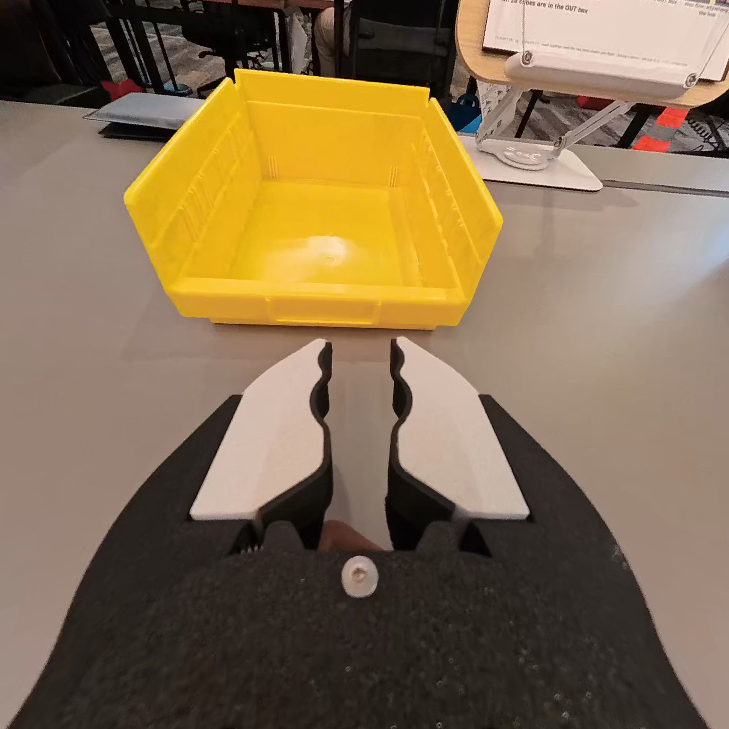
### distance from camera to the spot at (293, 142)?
370 mm

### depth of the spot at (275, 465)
72 mm

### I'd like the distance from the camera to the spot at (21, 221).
308 mm

